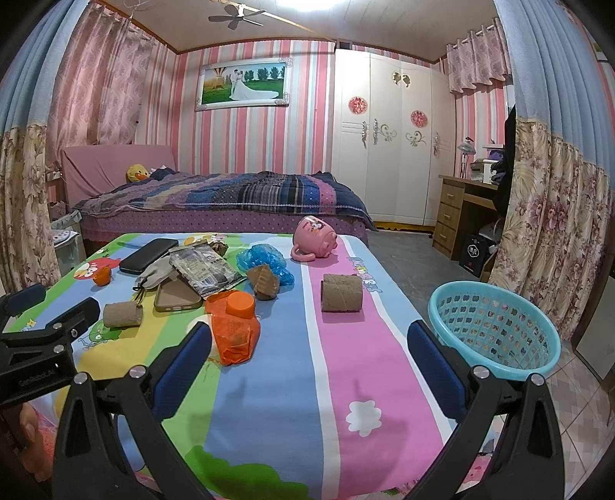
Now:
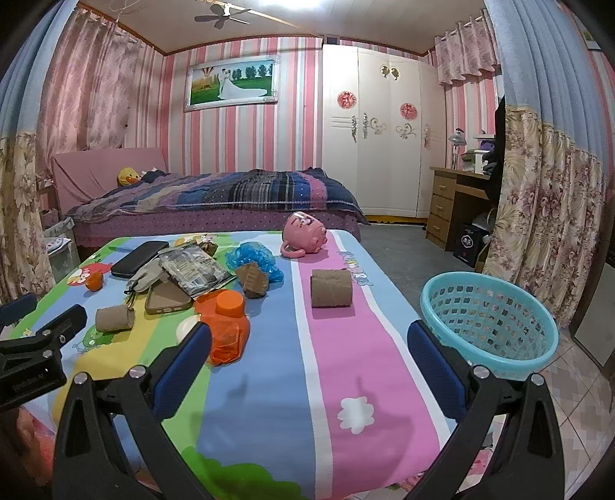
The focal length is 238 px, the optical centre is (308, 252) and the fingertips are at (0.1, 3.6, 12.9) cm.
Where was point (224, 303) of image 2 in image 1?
[235, 304]
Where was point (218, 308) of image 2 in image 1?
[229, 309]
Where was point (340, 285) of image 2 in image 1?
[350, 291]
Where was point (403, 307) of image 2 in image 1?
[411, 314]
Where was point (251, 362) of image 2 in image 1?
[261, 363]
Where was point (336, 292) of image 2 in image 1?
[347, 297]
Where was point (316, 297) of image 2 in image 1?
[326, 301]
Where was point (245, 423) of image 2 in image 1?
[253, 424]
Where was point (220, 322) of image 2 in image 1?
[231, 323]
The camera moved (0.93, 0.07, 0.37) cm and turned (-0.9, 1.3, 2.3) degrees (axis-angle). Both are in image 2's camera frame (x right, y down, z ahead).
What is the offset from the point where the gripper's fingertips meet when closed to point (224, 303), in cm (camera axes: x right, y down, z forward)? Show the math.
In image 1: (235, 304)
Lens distortion: small
Without the rotation = (235, 304) rotated by (0.9, -1.3, -2.3) degrees = (231, 303)
Disparity in x = 231 − 224 = 7 px, too small to triangulate
Depth ≈ 29.3 cm
Right of the camera ≈ -11.1 cm
Down from the camera ≈ 6.7 cm
Offset = (right, down, depth) − fingertips = (-11.1, 6.7, 29.3) − (0.1, 3.6, 12.9) = (-11.2, 3.1, 16.4) cm
Between the fingers? no
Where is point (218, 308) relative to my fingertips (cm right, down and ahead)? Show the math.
In image 1: (229, 309)
Lens distortion: small
Without the rotation = (229, 309) rotated by (0.9, -1.3, -2.3) degrees = (226, 309)
Disparity in x = 226 − 218 = 8 px, too small to triangulate
Depth ≈ 28.9 cm
Right of the camera ≈ -11.8 cm
Down from the camera ≈ 7.4 cm
Offset = (right, down, depth) − fingertips = (-11.8, 7.4, 28.9) − (0.1, 3.6, 12.9) = (-11.9, 3.8, 16.0) cm
Between the fingers? no
